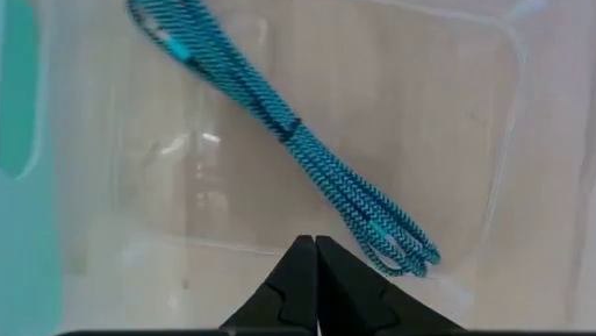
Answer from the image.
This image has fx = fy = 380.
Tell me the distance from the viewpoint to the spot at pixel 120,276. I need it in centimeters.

16.7

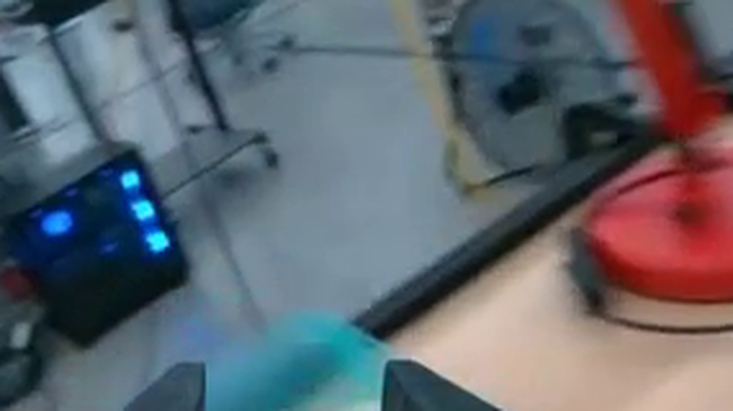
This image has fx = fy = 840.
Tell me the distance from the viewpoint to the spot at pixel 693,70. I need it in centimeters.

48.2

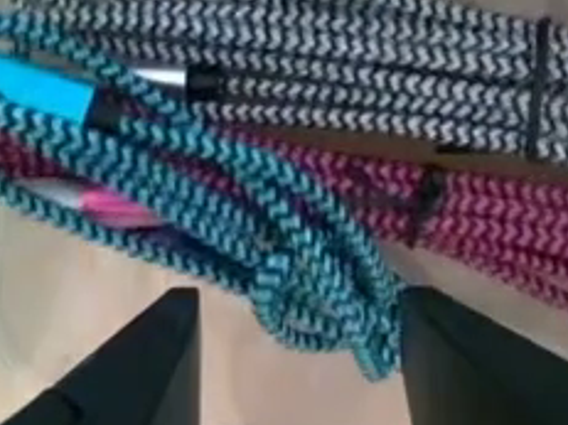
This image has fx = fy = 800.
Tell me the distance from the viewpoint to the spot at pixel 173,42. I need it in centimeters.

12.3

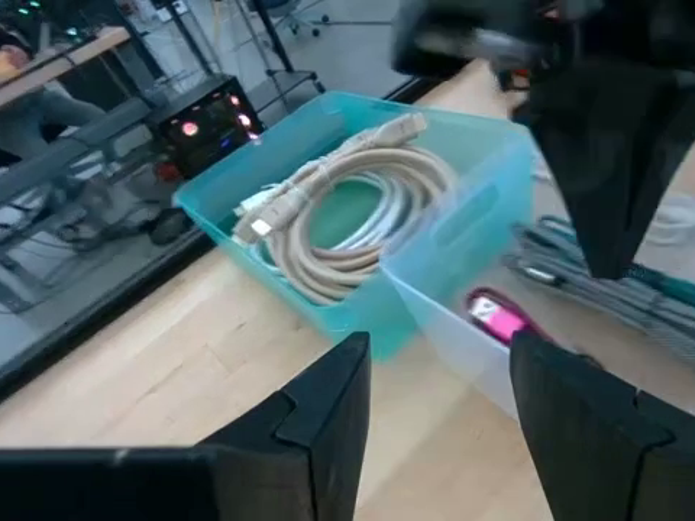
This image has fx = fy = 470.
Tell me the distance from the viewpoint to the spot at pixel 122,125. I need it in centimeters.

252.3

